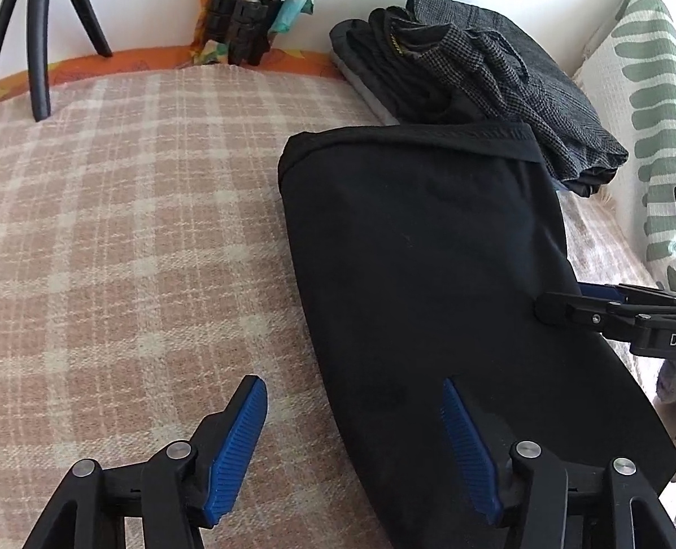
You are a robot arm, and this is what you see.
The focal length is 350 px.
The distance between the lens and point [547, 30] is 15.3 inches.
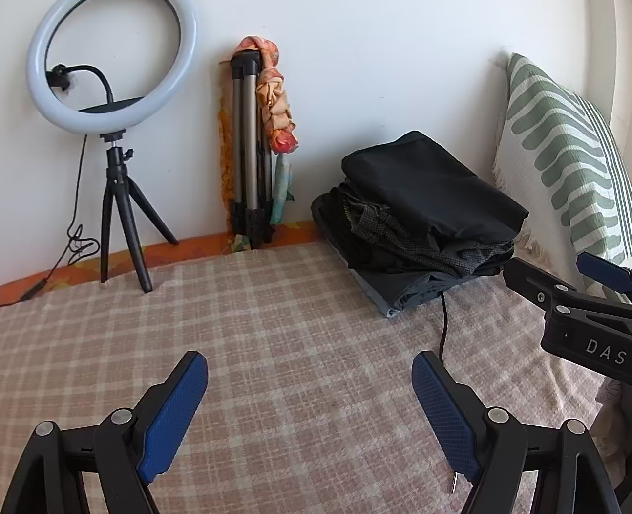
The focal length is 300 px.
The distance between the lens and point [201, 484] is 7.0 inches.
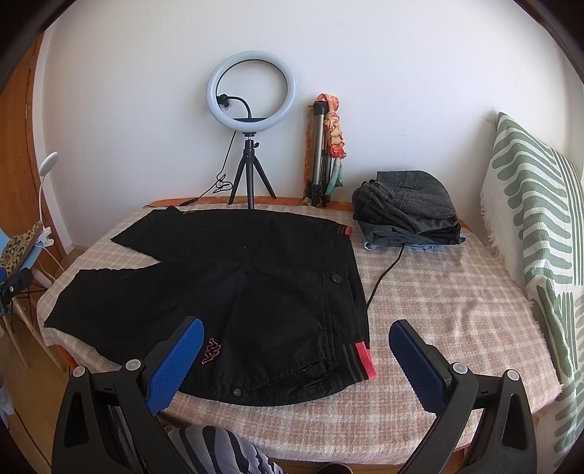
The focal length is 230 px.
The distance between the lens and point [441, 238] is 15.9 inches.
